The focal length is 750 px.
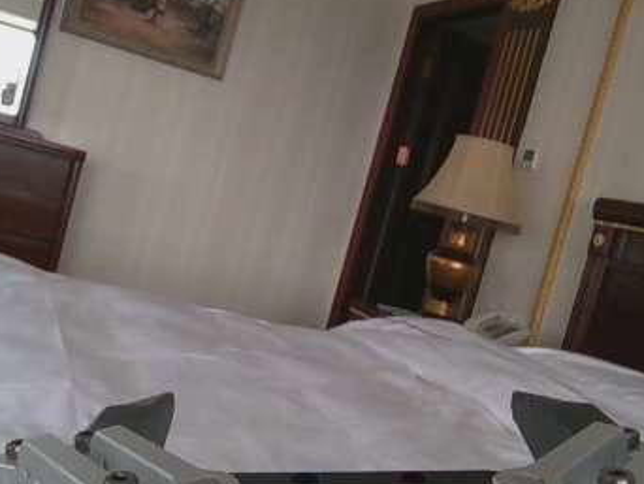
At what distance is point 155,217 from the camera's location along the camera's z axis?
12.221 ft

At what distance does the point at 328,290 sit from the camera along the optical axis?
165.62 inches

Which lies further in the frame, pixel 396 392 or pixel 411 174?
pixel 411 174

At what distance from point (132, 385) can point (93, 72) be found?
110.80 inches

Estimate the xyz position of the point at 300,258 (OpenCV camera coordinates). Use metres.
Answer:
(-0.121, 0.093, 4.101)

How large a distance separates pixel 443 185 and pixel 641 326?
0.883 metres

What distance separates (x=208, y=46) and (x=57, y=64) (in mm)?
734

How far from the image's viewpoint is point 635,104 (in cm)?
261.1

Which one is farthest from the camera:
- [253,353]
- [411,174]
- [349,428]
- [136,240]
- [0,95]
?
[411,174]

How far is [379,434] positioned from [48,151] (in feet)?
7.726

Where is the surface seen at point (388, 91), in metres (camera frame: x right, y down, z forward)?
(0.373, -0.844, 4.163)

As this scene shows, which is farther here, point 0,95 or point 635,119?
point 0,95

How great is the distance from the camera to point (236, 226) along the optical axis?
3.915 meters

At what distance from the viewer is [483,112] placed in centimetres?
332.6

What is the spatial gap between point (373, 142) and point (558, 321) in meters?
1.792

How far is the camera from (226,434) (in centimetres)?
92.6

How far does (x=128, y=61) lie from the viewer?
11.657 feet

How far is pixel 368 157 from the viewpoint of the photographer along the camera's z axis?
13.713ft

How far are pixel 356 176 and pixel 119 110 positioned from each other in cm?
134.6

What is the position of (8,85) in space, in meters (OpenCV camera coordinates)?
(-1.416, -0.706, 3.303)

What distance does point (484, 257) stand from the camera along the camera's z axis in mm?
3113

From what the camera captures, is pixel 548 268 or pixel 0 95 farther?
pixel 0 95

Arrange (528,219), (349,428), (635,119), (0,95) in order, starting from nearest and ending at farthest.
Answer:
(349,428) < (635,119) < (528,219) < (0,95)
